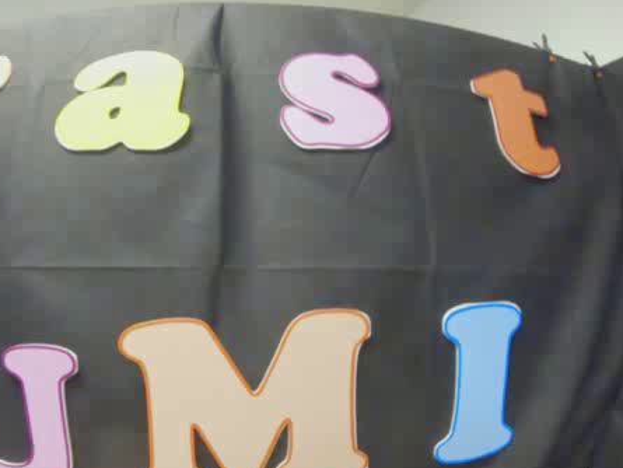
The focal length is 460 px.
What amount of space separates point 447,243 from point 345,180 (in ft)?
0.65

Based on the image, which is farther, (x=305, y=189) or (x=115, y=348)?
(x=305, y=189)

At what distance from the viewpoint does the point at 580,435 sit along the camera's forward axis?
709mm

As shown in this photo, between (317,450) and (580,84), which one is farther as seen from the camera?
(580,84)

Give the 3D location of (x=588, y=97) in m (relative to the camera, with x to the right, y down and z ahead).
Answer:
(0.703, -0.426, 0.951)

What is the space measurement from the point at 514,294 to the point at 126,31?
879mm

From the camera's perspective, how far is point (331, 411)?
0.60 meters

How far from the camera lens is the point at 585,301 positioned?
76.2 centimetres

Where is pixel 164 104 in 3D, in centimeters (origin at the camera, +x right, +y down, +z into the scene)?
(-23.0, -25.4, 70.8)

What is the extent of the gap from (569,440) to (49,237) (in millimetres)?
998

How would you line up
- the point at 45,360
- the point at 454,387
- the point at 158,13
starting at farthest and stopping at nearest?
the point at 158,13 > the point at 454,387 > the point at 45,360

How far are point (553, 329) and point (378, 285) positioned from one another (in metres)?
0.36

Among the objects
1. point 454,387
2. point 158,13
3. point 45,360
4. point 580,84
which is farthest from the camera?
point 580,84

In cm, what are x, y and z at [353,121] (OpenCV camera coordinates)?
(7.5, -22.0, 75.9)

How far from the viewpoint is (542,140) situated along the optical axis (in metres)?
0.85

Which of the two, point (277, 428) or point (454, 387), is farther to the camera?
point (454, 387)

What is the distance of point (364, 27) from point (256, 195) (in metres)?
0.48

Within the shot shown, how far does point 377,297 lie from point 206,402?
302 millimetres

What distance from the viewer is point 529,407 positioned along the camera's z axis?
2.253 feet

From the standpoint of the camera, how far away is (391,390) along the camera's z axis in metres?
0.64

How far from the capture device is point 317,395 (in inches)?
23.82

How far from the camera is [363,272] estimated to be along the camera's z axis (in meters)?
0.68

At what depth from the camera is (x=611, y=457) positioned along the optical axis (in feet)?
2.27
